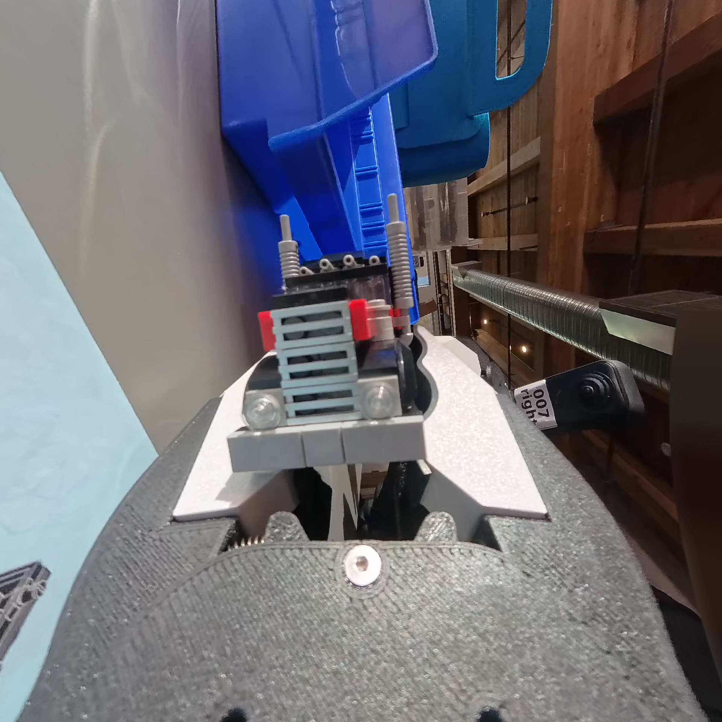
Relative to the camera, the surface at column 549, row 478 sits at a depth of 0.068 m.
The segment joining the surface at column 634, row 601 and the surface at column 549, row 478 has a length of 0.023 m.
From the lens, the surface at column 235, row 360 is about 0.133 m away.
Measured from the camera, the closer of the surface at column 277, row 77 and the surface at column 634, row 601 is the surface at column 634, row 601.
The depth of the surface at column 405, row 410 is 0.065 m.
